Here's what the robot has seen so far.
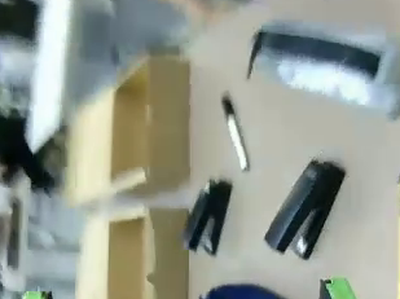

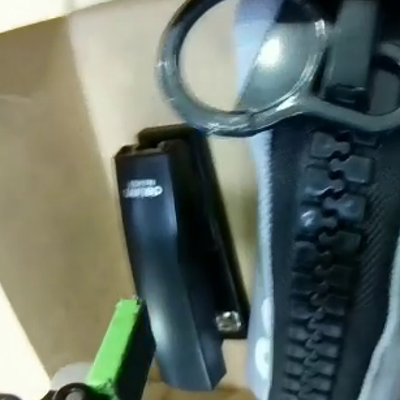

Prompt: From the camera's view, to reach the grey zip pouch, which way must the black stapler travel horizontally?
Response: right

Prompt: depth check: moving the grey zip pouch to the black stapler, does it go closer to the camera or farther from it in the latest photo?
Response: farther

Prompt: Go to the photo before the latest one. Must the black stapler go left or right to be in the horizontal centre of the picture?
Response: left

